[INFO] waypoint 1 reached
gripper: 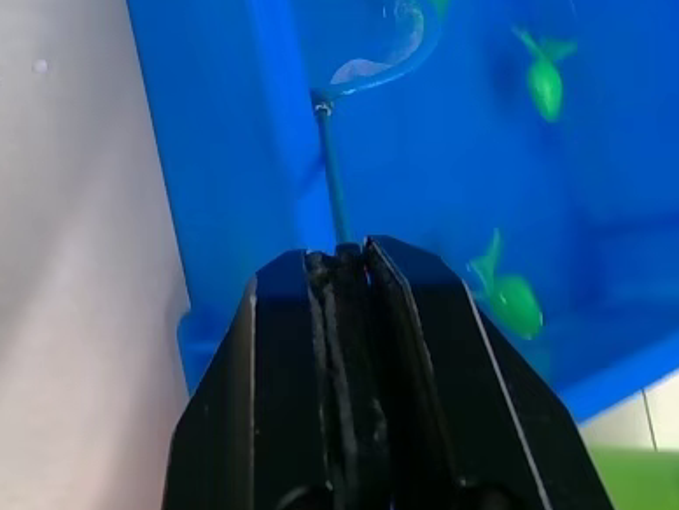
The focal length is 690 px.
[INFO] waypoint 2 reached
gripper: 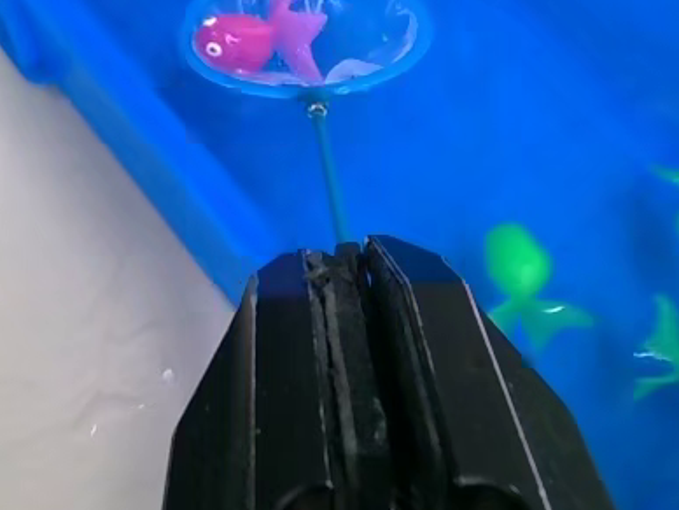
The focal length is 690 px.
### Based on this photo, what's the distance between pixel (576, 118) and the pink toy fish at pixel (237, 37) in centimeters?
Straight line: 13 centimetres.

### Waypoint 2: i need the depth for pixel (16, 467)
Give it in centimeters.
Looks like 20 centimetres.

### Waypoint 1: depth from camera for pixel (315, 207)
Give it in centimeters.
15 centimetres.

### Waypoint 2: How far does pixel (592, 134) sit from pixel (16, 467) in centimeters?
Approximately 22 centimetres.

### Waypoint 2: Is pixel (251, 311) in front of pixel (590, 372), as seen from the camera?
yes

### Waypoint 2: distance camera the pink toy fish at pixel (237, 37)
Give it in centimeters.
Depth: 21 centimetres.

